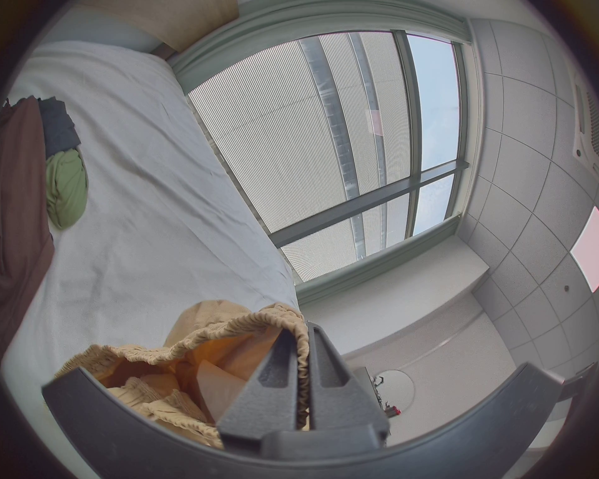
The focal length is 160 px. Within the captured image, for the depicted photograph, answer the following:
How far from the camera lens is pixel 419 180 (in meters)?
1.40

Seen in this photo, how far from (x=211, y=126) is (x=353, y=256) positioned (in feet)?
5.98

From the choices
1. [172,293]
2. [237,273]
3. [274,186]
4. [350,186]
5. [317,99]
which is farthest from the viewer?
[350,186]

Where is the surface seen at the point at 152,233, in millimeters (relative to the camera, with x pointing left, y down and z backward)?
(349, -15, -305)

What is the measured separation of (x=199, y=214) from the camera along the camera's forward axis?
524 mm

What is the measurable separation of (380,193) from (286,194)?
0.91 m

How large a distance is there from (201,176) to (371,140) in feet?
4.26

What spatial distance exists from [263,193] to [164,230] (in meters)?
1.00

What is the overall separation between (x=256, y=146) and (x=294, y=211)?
2.155 feet

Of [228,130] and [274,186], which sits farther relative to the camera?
[274,186]

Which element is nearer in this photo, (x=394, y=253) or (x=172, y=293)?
(x=172, y=293)

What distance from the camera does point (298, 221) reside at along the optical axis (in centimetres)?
154.6

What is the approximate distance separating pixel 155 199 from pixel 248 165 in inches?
34.73

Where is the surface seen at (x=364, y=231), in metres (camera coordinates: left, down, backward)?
(-0.679, -0.089, -1.638)

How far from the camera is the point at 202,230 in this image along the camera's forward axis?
0.52m

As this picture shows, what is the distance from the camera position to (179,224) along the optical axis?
1.337 feet

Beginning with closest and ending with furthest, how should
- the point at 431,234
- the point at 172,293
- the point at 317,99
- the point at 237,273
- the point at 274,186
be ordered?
the point at 172,293, the point at 237,273, the point at 317,99, the point at 274,186, the point at 431,234

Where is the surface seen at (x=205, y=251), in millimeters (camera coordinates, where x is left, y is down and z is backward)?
(310, 40, -487)

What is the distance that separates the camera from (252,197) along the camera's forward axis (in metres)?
1.27

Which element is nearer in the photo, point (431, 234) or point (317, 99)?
point (317, 99)

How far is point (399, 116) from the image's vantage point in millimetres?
1048

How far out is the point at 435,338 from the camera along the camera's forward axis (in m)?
1.68

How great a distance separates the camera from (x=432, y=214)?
1.77m
